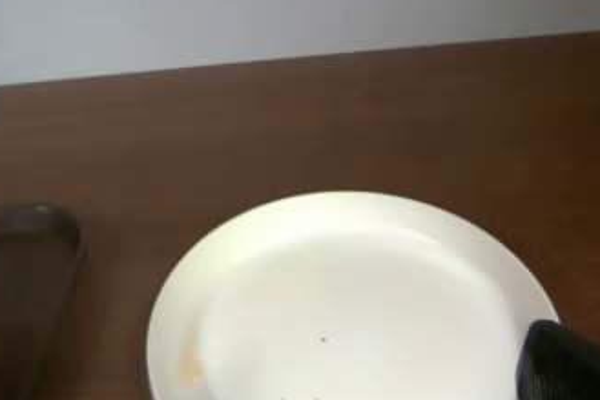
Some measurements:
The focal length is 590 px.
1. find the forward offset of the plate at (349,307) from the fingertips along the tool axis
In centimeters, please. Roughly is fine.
About 17 cm.
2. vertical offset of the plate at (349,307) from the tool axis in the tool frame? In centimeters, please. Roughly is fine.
Shift 14 cm down.
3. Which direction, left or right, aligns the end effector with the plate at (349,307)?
Hmm, right.
